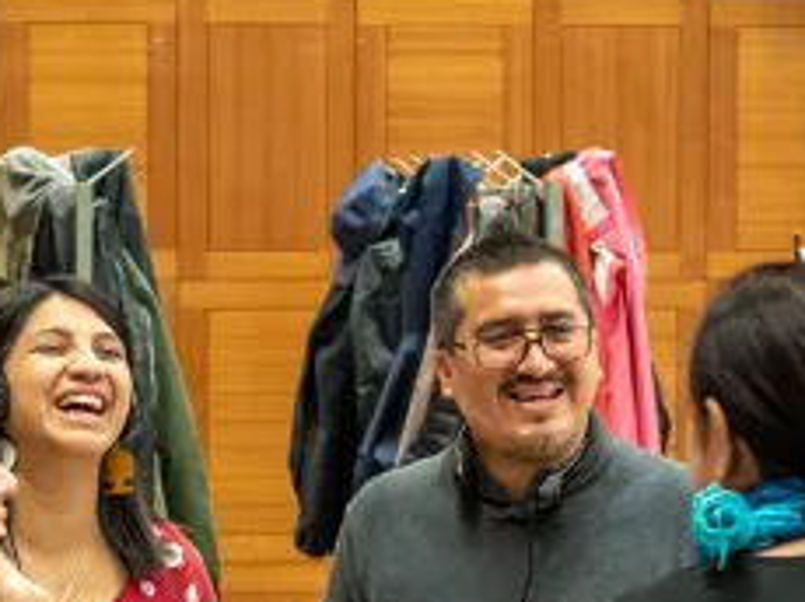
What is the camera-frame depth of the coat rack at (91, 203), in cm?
534.0
